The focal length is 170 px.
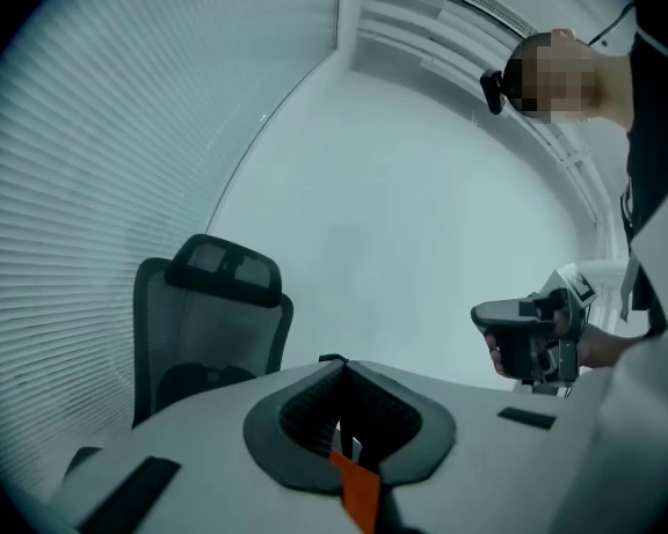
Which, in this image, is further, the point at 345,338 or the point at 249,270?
the point at 345,338

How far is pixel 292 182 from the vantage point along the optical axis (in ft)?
2.540

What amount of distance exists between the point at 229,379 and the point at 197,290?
282 millimetres

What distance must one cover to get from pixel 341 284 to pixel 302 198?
0.424 metres

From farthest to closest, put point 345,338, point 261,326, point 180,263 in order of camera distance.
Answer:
point 345,338 → point 261,326 → point 180,263

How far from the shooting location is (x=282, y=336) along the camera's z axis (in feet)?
1.969

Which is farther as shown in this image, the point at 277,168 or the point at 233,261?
the point at 277,168

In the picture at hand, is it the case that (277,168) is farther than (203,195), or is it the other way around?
(277,168)

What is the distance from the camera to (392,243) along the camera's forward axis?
716 mm

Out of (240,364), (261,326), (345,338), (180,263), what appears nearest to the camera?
(180,263)

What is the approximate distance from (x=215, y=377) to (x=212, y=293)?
0.819 ft

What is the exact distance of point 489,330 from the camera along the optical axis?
0.559 feet

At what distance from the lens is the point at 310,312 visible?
2.351ft

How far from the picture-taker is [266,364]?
1.721 ft

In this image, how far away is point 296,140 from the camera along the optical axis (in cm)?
78.8

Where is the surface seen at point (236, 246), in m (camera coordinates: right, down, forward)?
(-0.321, -0.070, 0.535)

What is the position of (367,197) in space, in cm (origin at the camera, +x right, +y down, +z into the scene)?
(14.4, -31.0, 74.1)

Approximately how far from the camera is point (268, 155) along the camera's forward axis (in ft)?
2.440

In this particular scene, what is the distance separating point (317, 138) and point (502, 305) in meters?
0.984

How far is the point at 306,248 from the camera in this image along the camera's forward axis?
74.2 centimetres

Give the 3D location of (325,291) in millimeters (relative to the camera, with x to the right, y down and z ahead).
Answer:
(-36, 101, 720)

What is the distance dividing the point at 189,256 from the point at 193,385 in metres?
0.355

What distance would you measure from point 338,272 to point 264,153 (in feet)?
2.147
